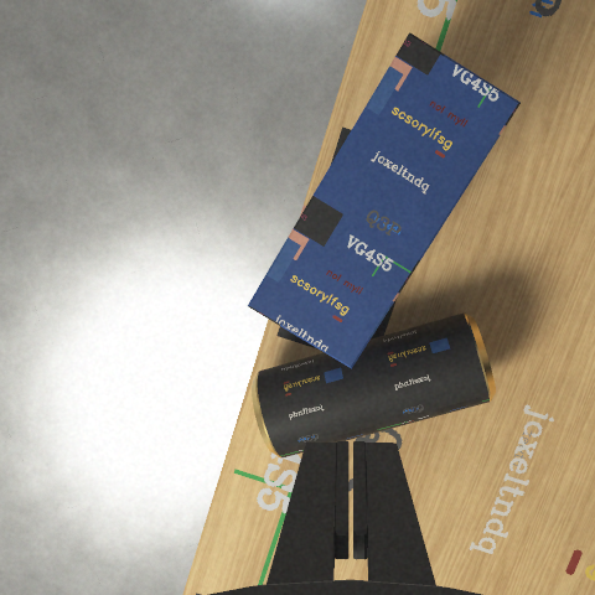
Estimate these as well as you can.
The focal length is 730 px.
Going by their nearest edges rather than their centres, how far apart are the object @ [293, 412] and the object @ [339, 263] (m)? 0.028 metres.
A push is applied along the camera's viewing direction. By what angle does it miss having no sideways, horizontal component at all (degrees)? 12 deg.
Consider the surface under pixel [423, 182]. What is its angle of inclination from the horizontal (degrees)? 0 deg.
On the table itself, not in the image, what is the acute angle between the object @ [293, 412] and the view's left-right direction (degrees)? 18 deg.
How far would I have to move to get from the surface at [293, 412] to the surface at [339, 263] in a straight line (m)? 0.167 metres.
